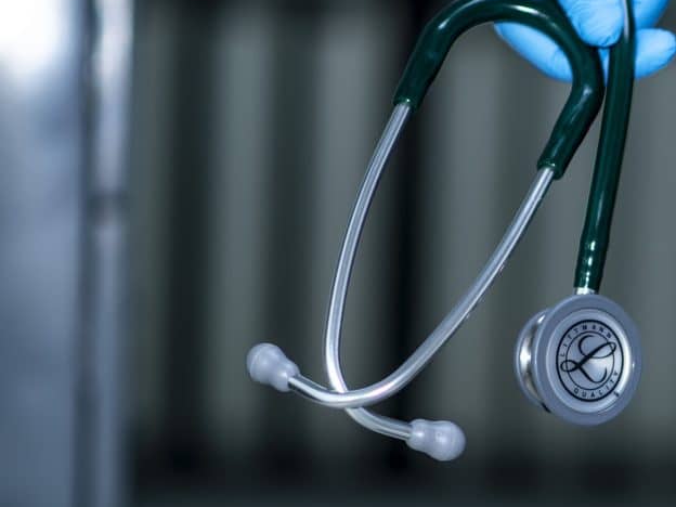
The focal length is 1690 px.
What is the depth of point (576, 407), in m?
0.555
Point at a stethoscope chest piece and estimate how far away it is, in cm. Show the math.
Location: (581, 359)
Endpoints: (564, 418), (596, 294)
Size in the image = sqrt((596 - 564)^2 + (418 - 294)^2) = 128 px
Real size ≈ 4.3 cm
Distance = focal length * real size / size in the image = 1690 * 4.3 / 128 = 56.8 cm
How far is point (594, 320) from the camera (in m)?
0.569
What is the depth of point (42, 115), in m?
0.655
